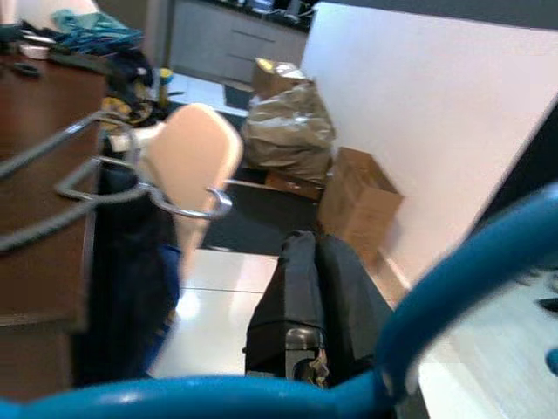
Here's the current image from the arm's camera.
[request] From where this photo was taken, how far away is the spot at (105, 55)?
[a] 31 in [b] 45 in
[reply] b
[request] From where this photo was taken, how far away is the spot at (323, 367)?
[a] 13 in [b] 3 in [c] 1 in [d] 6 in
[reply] b
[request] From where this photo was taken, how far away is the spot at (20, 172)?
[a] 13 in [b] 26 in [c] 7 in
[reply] a
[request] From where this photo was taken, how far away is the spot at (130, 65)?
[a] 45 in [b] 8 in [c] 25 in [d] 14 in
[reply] a
